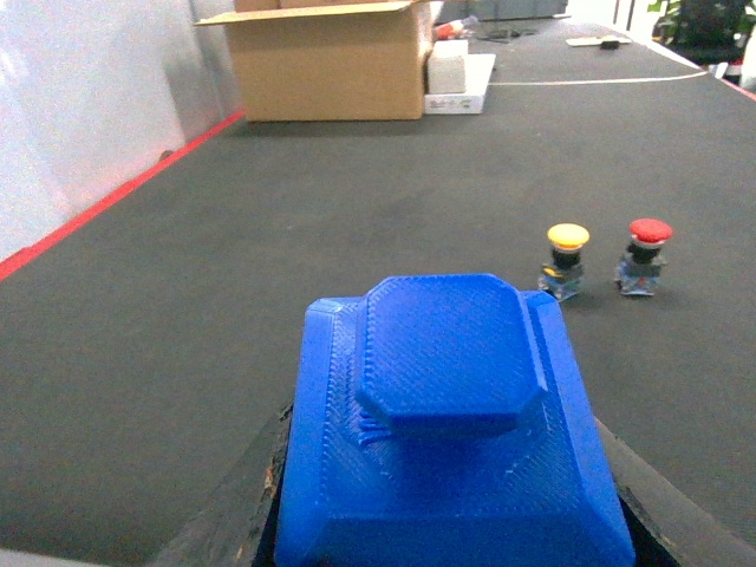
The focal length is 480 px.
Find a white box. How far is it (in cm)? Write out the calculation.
Location: (447, 62)
Endpoints: (428, 67), (466, 67)
Apparent span = 466 - 428 = 38 px
Physical span ≈ 8.9 cm
Distance from the camera = focal length * physical span / apparent span = 480 * 8.9 / 38 = 112.4 cm
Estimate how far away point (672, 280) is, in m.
0.542
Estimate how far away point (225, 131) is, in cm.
120.4
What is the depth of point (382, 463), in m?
0.066
